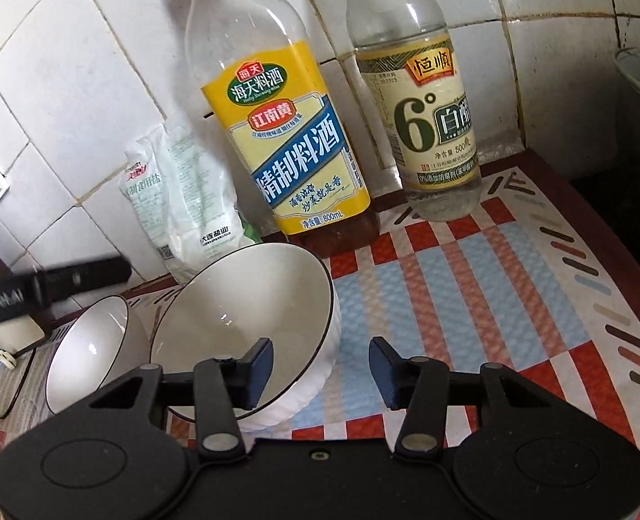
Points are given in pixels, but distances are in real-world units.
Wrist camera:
Between the spot at pixel (251, 203) and the spot at pixel (392, 273), the distance is 14.2cm.
The distance from the spot at pixel (98, 100) to the spot at pixel (480, 82) is 33.8cm.
The spot at pixel (329, 248) appears at a camera distance of 26.8cm.
The spot at pixel (251, 203) has a depth from the camera of 29.8cm.
The spot at pixel (329, 248) and the spot at pixel (249, 64) are 15.2cm apart.
For the spot at pixel (249, 64) versus the spot at pixel (98, 100), closer to the camera is the spot at pixel (249, 64).
